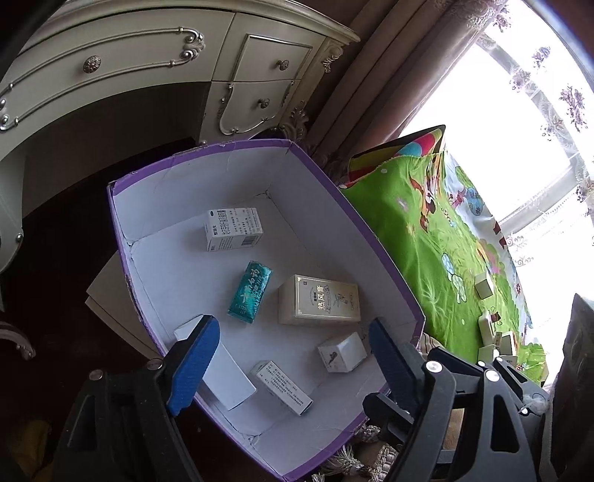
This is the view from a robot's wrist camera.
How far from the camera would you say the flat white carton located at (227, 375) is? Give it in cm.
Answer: Maybe 17.7 centimeters.
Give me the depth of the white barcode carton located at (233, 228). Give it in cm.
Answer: Estimated at 27.3 centimeters.
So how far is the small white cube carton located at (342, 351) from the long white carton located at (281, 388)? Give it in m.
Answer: About 0.085 meters apart.
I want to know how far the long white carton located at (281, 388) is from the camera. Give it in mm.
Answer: 220 millimeters.
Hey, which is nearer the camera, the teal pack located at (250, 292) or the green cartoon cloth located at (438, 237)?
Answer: The teal pack is nearer the lens.
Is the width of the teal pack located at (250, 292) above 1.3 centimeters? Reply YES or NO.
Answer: YES
